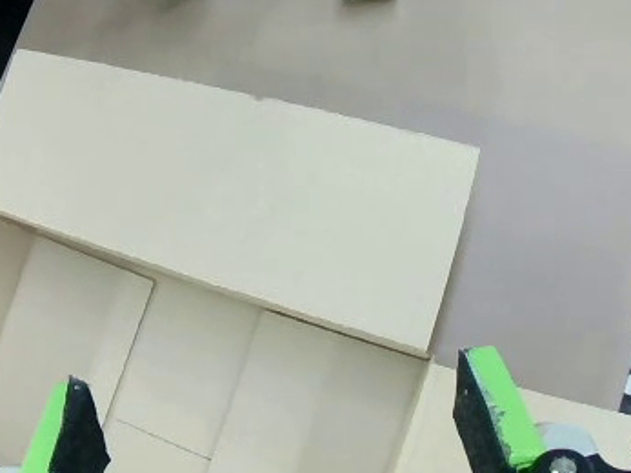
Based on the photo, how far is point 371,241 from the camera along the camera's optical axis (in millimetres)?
381

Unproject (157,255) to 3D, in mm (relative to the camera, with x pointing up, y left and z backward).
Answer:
(-12, 98, -402)

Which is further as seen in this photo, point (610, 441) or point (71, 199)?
point (71, 199)

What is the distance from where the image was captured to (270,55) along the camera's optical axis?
53.3cm

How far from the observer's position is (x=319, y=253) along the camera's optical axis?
385 mm

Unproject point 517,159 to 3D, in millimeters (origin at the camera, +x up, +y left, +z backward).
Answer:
(57, -155, -485)

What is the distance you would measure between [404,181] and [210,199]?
0.390ft

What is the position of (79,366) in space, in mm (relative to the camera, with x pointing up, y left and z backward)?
(-108, 189, -503)

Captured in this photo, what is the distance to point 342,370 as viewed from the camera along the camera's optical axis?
0.469 m

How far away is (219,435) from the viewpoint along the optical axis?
1.560 ft

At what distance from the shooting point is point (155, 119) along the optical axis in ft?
1.363

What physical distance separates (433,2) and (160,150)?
0.265 m

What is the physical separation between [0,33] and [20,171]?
0.415 metres

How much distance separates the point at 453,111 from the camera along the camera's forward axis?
1.640 feet

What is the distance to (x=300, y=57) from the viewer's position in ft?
1.733

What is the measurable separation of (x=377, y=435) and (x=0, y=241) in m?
0.332

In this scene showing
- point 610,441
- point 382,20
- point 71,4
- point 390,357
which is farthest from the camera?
point 71,4

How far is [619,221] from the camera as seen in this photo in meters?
0.464

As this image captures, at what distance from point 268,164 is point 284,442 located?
0.679 ft

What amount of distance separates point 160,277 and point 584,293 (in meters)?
0.323

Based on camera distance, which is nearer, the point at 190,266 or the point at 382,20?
the point at 190,266

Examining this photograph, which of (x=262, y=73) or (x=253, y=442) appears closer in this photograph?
(x=253, y=442)

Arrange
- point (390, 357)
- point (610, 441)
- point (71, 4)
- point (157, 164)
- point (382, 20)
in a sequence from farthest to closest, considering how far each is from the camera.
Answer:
point (71, 4), point (382, 20), point (390, 357), point (157, 164), point (610, 441)
